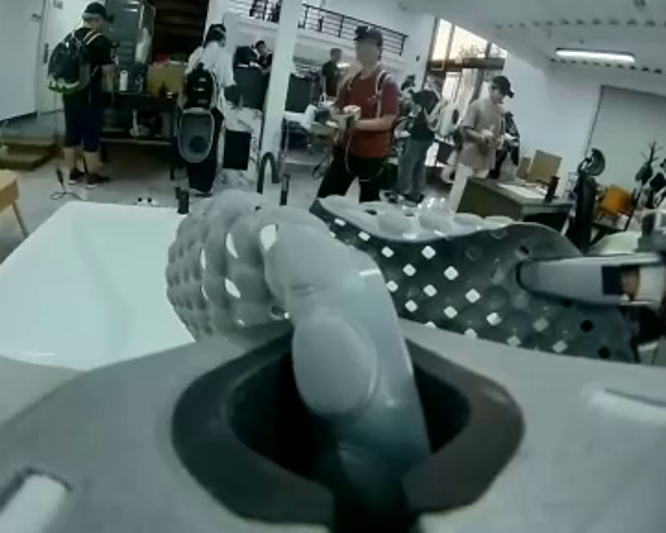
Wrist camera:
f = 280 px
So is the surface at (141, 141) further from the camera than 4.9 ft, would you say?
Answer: Yes
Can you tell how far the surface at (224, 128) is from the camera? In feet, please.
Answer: The distance between the lens and the surface at (224, 128) is 7.5 ft.
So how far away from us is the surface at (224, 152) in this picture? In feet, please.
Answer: Judging by eye, the surface at (224, 152) is 7.9 ft from the camera.
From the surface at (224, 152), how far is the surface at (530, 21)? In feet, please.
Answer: As the crow flies, the surface at (224, 152) to the surface at (530, 21) is 13.7 ft.
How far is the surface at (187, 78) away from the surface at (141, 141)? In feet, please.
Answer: The distance separating the surface at (187, 78) and the surface at (141, 141) is roughly 2.9 ft.
